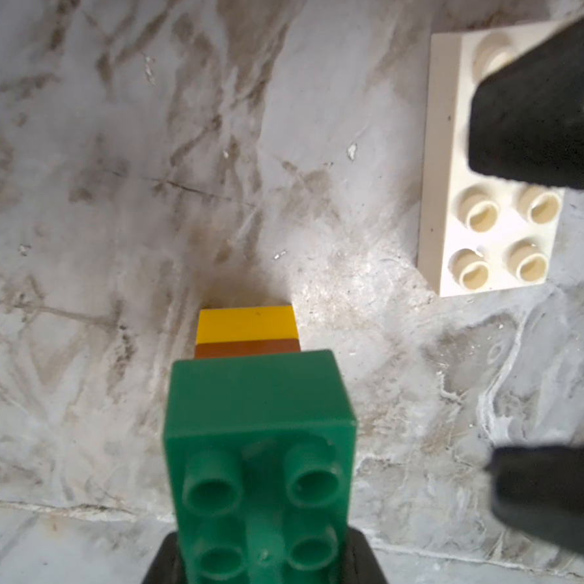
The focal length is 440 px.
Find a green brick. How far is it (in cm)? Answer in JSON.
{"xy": [262, 418], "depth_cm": 7.1}
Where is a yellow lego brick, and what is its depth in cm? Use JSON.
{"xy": [249, 324], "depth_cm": 13.8}
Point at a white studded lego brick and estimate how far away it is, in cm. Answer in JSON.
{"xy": [500, 256], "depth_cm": 12.4}
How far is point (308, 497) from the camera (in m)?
0.071
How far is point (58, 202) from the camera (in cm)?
13.0
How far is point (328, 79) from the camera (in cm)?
11.8
